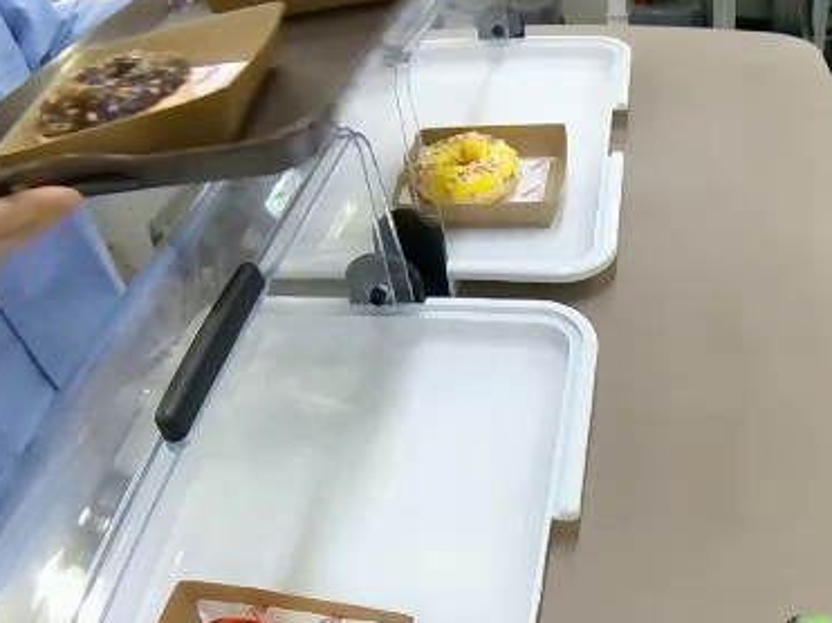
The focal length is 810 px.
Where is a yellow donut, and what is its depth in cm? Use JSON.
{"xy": [469, 166], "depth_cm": 70.7}
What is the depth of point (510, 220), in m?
0.69
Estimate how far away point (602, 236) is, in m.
0.65
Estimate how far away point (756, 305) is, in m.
0.63
